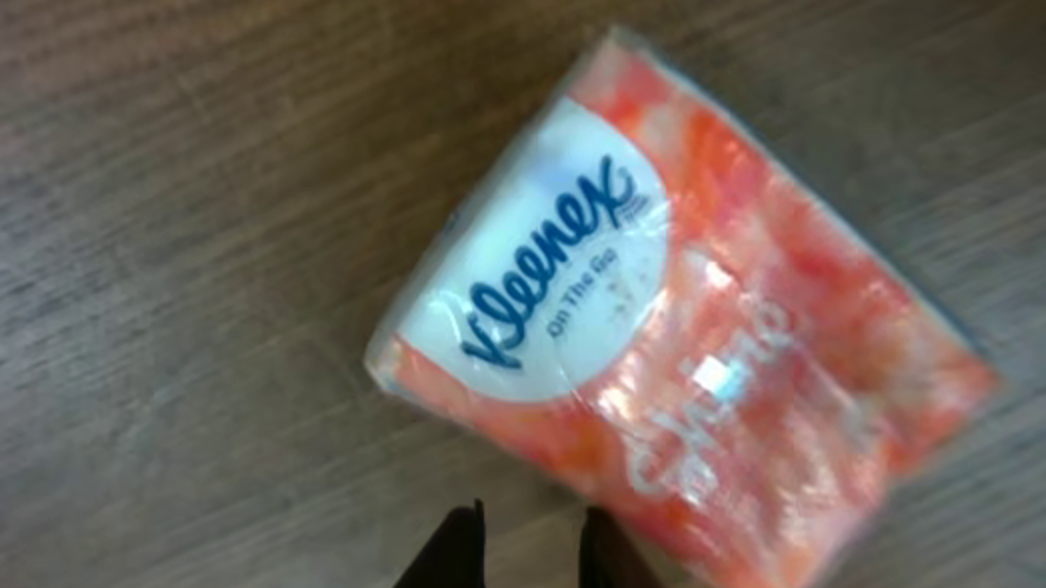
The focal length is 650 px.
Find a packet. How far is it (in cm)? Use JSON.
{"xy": [651, 321], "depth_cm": 8.2}
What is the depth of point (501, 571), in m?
0.118
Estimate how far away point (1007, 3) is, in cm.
10.6
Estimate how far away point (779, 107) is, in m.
0.106
